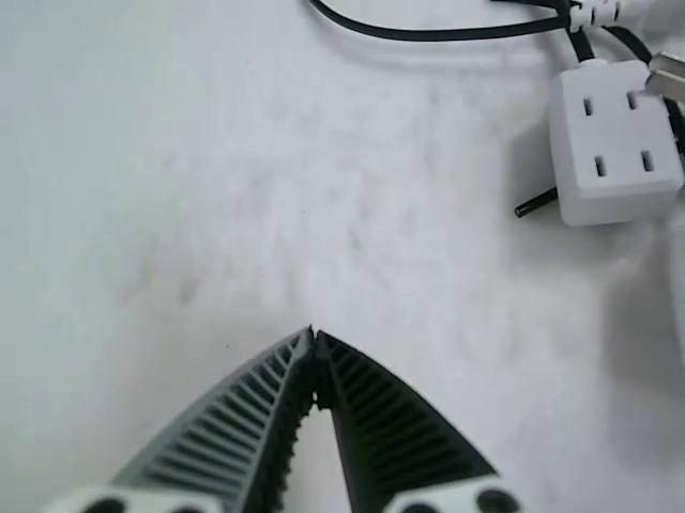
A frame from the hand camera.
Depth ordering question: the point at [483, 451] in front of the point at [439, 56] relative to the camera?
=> yes
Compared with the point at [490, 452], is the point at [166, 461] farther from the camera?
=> no
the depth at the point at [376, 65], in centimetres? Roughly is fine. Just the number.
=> 17
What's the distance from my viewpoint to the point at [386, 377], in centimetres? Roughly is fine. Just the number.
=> 11
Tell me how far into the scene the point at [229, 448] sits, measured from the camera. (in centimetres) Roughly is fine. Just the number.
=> 9
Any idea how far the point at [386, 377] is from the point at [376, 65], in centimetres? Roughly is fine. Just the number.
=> 11
